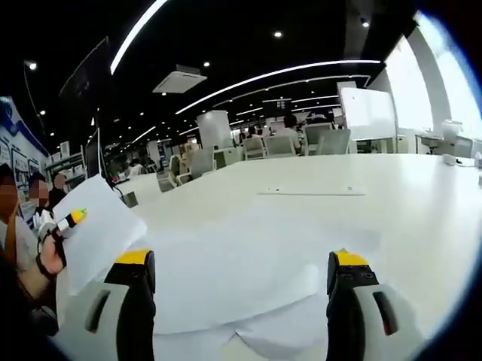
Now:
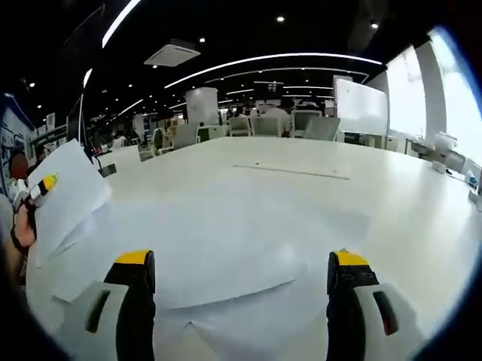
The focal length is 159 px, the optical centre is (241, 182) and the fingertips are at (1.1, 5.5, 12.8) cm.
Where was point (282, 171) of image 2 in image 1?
[301, 195]
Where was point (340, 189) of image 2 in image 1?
[356, 206]
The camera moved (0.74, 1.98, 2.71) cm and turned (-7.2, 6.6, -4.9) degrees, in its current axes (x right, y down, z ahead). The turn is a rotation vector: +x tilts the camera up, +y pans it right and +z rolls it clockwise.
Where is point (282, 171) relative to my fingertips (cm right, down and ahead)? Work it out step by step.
In image 1: (301, 195)
Lens distortion: small
With the camera's turn undone = (301, 195) rotated by (7.2, -6.6, 4.9) degrees = (280, 179)
Parallax in y = 179 − 171 = 8 px, too small to triangulate
Depth by eye ≈ 35.4 cm
Right of the camera ≈ 9.3 cm
Down from the camera ≈ -2.4 cm
From the fingertips = (right, down, depth) − fingertips = (9.3, -2.4, 35.4) − (1.1, 5.5, 12.8) = (8.2, -7.9, 22.6) cm
Between the fingers? no
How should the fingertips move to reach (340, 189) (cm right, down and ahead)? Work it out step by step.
In image 1: (356, 206)
Lens distortion: too large to triangulate
Depth by eye ≈ 25.5 cm
Right of the camera ≈ 18.6 cm
Down from the camera ≈ 1.3 cm
From the fingertips = (right, down, depth) − fingertips = (18.6, 1.3, 25.5) − (1.1, 5.5, 12.8) = (17.5, -4.2, 12.7) cm
Between the fingers? no
